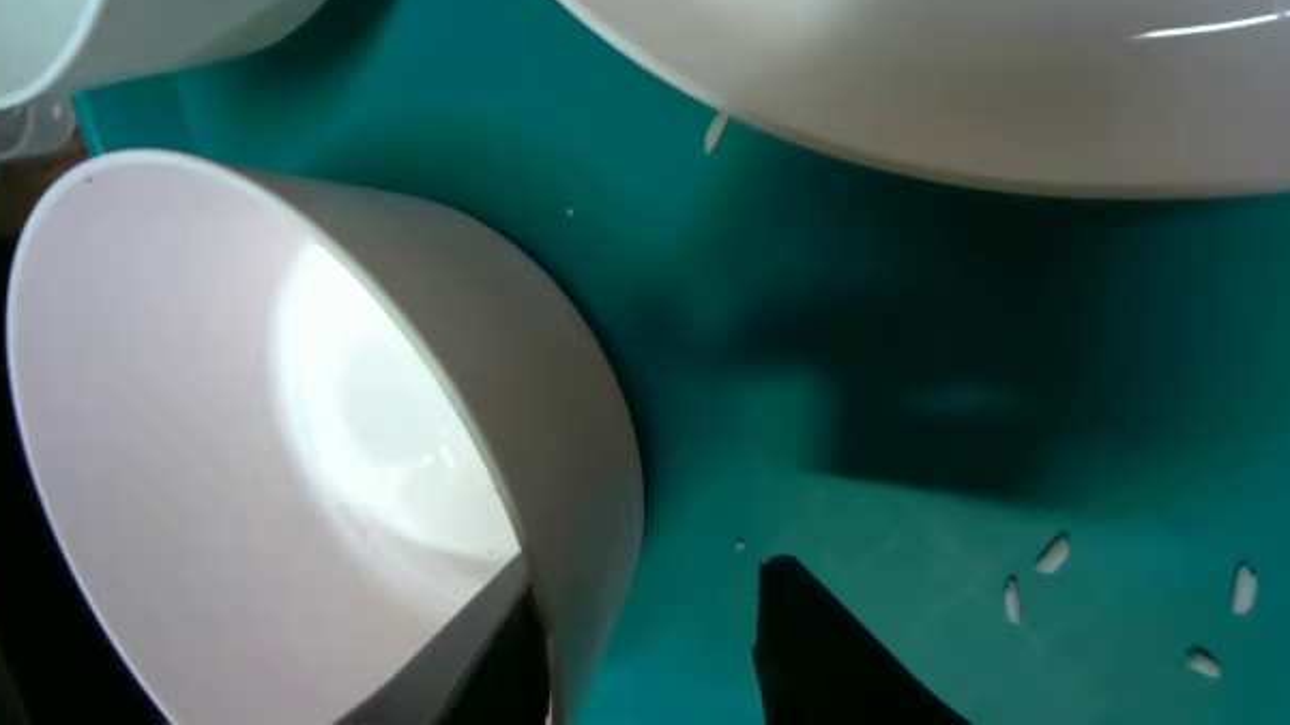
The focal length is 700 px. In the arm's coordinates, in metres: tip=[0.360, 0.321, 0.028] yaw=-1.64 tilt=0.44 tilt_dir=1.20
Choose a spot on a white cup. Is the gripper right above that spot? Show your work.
White cup: pixel (89, 18)
Going straight down, the gripper lands at: (725, 486)
Error right in the image ≈ -0.069 m
Error up in the image ≈ 0.073 m
Image right, in the arm's axes = (cos(yaw), sin(yaw)) = (cos(-1.64), sin(-1.64)) = (-0.069, -0.998)
Image up, in the arm's axes = (-sin(yaw), cos(yaw)) = (0.998, -0.069)
Move = error right × image right + error up × image up = -0.069 × (-0.069, -0.998) + 0.073 × (0.998, -0.069) = (0.078, 0.064) m
New position = tip + move = (0.360, 0.321) + (0.078, 0.064) = (0.438, 0.385) m
Distance to move = √(0.078² + 0.064²) = 0.101 m
Lined up (within 0.02 m)? 0.101 ≥ 0.02, so no
